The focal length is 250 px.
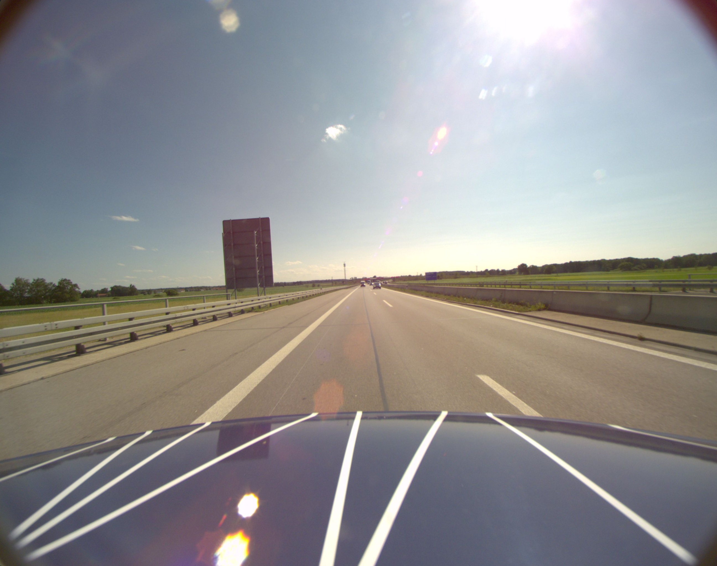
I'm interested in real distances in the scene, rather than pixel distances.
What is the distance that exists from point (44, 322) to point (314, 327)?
63.5m

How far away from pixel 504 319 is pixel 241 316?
1269 centimetres

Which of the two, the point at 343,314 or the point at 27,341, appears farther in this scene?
the point at 343,314

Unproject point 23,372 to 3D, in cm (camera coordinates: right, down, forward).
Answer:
(-682, 175, 510)

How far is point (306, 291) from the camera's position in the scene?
29180 mm

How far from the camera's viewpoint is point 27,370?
5240 mm

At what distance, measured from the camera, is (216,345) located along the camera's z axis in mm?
7220

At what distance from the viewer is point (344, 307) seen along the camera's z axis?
17.5 m

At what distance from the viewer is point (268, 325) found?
10521 mm

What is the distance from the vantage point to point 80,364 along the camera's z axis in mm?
5590

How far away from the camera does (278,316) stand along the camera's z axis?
1336 centimetres

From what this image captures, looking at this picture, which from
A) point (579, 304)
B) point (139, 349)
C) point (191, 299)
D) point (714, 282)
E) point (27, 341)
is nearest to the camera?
point (27, 341)

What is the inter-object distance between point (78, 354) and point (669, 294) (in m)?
29.2

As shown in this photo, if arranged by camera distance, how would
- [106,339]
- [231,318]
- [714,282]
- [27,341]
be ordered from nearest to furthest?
[27,341], [106,339], [231,318], [714,282]

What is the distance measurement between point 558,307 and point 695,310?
4.10 meters

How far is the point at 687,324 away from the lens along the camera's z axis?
6077 mm

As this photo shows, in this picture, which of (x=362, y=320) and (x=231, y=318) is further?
(x=231, y=318)

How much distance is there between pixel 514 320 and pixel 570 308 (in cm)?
205

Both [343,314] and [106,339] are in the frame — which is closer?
[106,339]

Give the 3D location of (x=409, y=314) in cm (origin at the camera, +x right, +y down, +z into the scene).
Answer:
(246, 143, 1254)

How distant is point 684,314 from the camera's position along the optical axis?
6.16 metres

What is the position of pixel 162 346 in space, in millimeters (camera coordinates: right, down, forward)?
(-5559, 1713, 7085)

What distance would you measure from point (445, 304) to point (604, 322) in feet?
31.1
